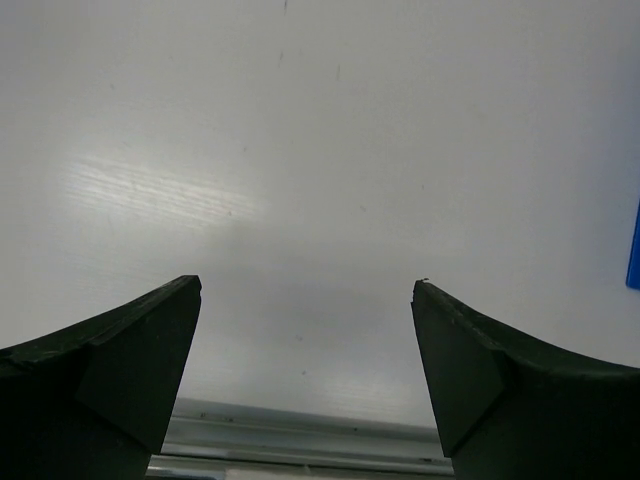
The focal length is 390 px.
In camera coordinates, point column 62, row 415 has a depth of 7.2 cm.
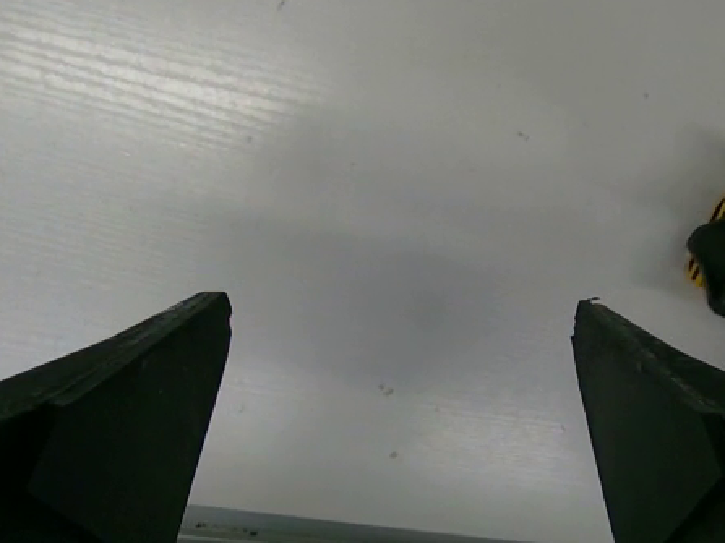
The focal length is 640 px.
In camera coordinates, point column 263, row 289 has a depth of 34.4 cm.
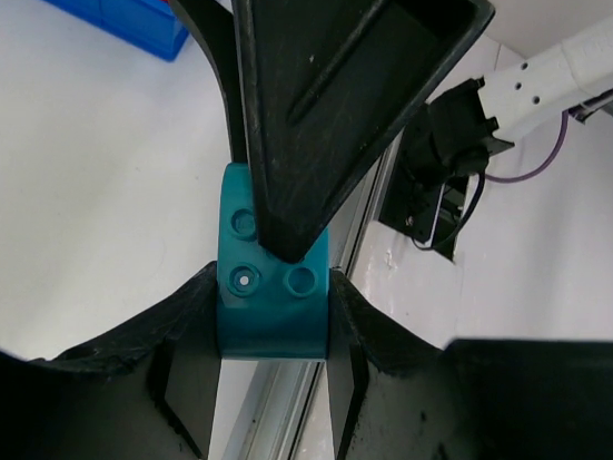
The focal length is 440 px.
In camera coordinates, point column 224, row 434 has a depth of 41.1 cm.
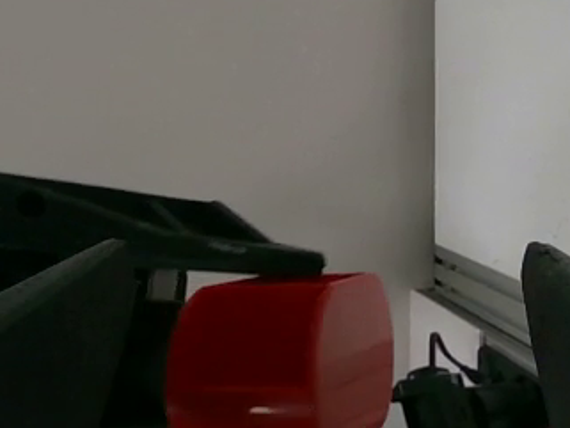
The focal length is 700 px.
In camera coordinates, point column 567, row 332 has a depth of 11.6 cm.
